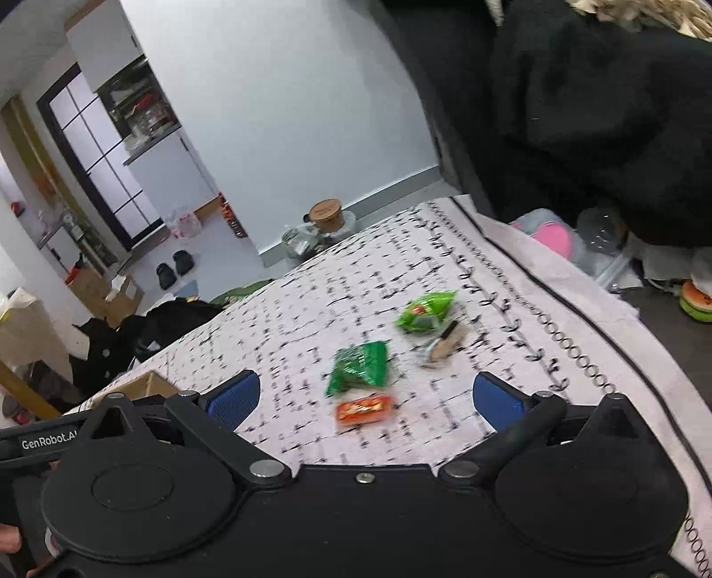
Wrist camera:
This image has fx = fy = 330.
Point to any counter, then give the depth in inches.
[556, 311], 10.5 in
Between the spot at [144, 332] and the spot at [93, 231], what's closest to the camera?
spot at [144, 332]
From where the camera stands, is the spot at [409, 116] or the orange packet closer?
orange packet
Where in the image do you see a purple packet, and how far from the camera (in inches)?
not in frame
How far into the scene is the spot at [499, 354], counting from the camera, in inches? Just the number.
10.5
